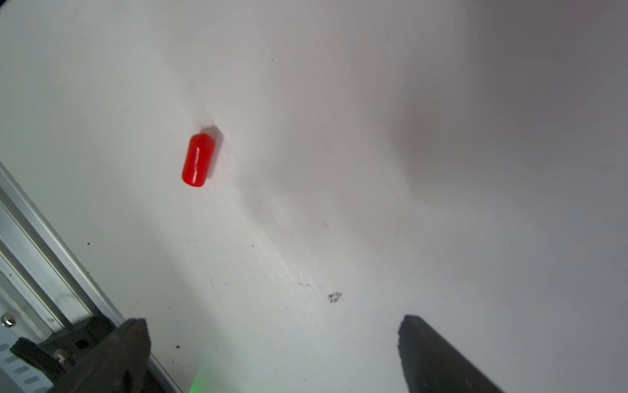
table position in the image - [399, 142]
